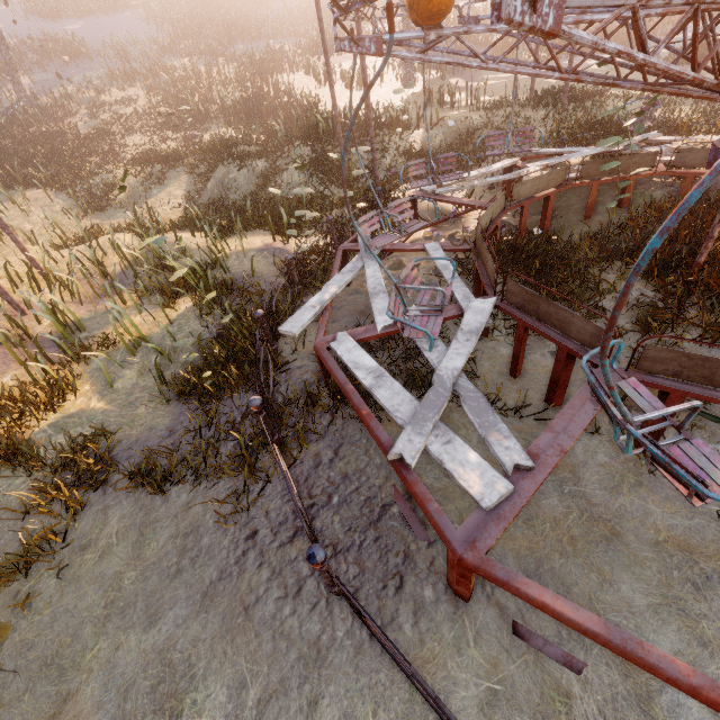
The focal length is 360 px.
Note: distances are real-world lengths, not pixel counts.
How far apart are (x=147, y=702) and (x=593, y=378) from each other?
4.51 m

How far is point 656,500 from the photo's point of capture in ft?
12.7

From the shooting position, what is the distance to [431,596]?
333 centimetres

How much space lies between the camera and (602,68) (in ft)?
61.3

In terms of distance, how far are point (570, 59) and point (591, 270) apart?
1015cm

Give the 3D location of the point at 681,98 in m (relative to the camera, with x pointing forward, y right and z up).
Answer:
(12.86, 11.47, 9.34)

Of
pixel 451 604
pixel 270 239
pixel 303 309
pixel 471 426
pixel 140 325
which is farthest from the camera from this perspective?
pixel 270 239

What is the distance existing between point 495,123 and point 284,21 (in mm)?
36038

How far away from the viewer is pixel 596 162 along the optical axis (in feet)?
25.1

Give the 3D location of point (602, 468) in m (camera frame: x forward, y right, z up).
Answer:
(4.38, 2.95, -1.32)

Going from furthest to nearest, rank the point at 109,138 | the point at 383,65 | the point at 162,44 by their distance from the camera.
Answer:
1. the point at 162,44
2. the point at 109,138
3. the point at 383,65

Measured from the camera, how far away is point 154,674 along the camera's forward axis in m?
3.22

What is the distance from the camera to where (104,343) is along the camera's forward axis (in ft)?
25.7

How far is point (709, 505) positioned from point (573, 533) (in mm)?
1343

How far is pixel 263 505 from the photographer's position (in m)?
4.29

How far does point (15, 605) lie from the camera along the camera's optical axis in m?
3.70

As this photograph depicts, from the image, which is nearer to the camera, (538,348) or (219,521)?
(219,521)

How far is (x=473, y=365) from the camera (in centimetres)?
600

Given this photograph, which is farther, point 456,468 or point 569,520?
point 569,520

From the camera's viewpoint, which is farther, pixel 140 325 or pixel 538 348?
pixel 140 325

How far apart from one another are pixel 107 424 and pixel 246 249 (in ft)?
20.5

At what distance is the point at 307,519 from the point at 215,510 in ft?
3.67

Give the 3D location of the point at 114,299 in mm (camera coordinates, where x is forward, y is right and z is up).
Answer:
(8594, -5868, 1437)
